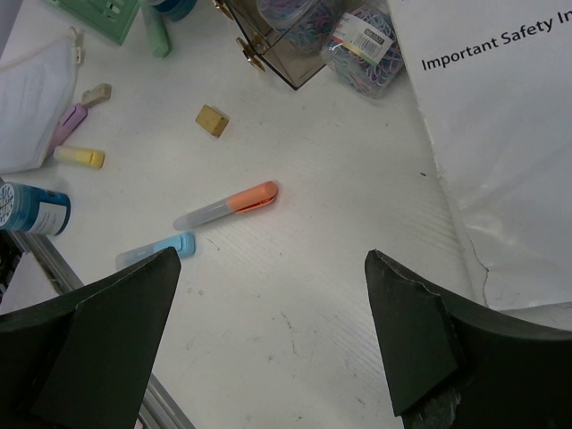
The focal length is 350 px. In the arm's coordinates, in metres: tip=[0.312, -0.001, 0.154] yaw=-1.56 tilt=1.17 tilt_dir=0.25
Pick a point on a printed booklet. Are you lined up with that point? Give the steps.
Printed booklet: at (500, 134)
Where the gripper would land if lowered vertically: (368, 276)
Error right in the image: about 0.097 m
Error up in the image: about 0.083 m
Image right, in the arm's axes = (cos(yaw), sin(yaw)) = (cos(-1.56), sin(-1.56)) = (0.011, -1.000)
Image up, in the arm's axes = (-sin(yaw), cos(yaw)) = (1.000, 0.011)
Move = error right * image right + error up * image up = 0.097 * (0.011, -1.000) + 0.083 * (1.000, 0.011) = (0.084, -0.096) m
New position = tip + move = (0.312, -0.001) + (0.084, -0.096) = (0.396, -0.097) m
Distance to move = sqrt(0.084^2 + (-0.096)^2) = 0.128 m
Lined up (within 0.02 m)? 0.128 >= 0.02, so no
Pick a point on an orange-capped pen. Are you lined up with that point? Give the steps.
Orange-capped pen: at (228, 204)
Where the gripper would land if lowered vertically: (368, 276)
Error right in the image: about -0.123 m
Error up in the image: about 0.067 m
Image right, in the arm's axes = (cos(yaw), sin(yaw)) = (cos(-1.56), sin(-1.56)) = (0.011, -1.000)
Image up, in the arm's axes = (-sin(yaw), cos(yaw)) = (1.000, 0.011)
Move = error right * image right + error up * image up = -0.123 * (0.011, -1.000) + 0.067 * (1.000, 0.011) = (0.066, 0.124) m
New position = tip + move = (0.312, -0.001) + (0.066, 0.124) = (0.378, 0.123) m
Distance to move = sqrt(0.066^2 + 0.124^2) = 0.140 m
Lined up (within 0.02 m)? 0.140 >= 0.02, so no
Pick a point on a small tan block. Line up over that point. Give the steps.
Small tan block: at (212, 120)
Where the gripper would land if lowered vertically: (368, 276)
Error right in the image: about -0.153 m
Error up in the image: about 0.163 m
Image right, in the arm's axes = (cos(yaw), sin(yaw)) = (cos(-1.56), sin(-1.56)) = (0.011, -1.000)
Image up, in the arm's axes = (-sin(yaw), cos(yaw)) = (1.000, 0.011)
Move = error right * image right + error up * image up = -0.153 * (0.011, -1.000) + 0.163 * (1.000, 0.011) = (0.161, 0.155) m
New position = tip + move = (0.312, -0.001) + (0.161, 0.155) = (0.473, 0.154) m
Distance to move = sqrt(0.161^2 + 0.155^2) = 0.223 m
Lined up before the move (within 0.02 m)? 0.223 >= 0.02, so no
